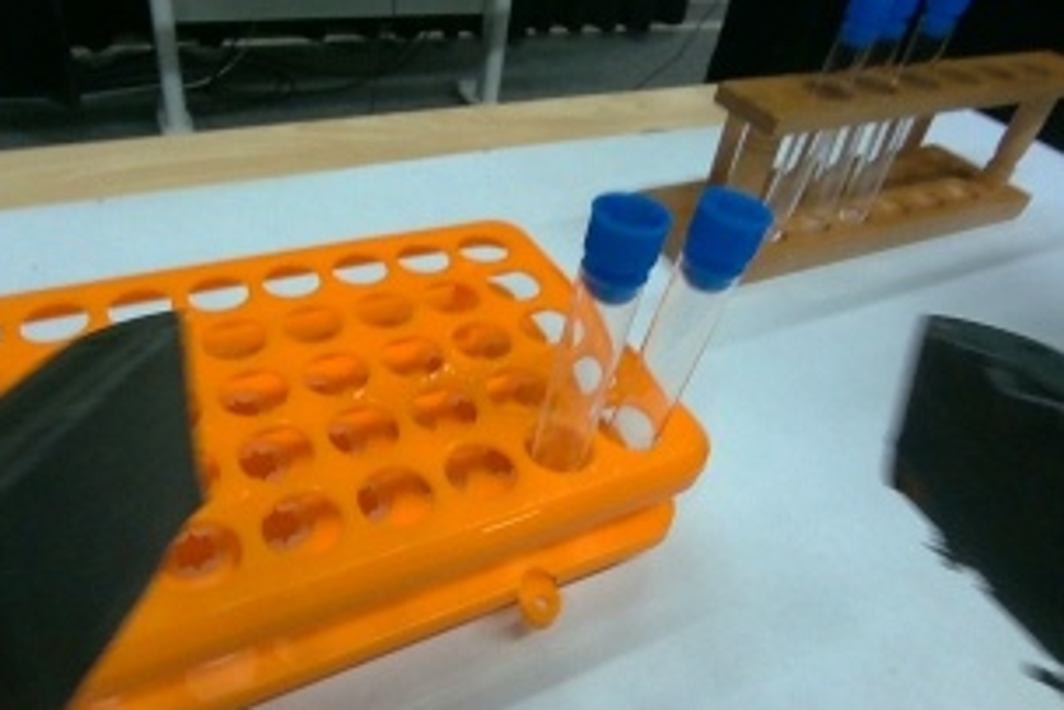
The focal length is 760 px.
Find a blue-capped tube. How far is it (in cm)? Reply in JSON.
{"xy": [628, 225], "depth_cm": 15.1}
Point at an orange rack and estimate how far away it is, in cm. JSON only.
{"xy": [383, 526], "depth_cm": 17.2}
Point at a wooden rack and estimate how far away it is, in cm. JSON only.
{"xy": [943, 194], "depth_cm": 41.9}
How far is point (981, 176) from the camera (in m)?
0.436
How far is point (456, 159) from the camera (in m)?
0.418
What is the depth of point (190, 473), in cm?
8.1
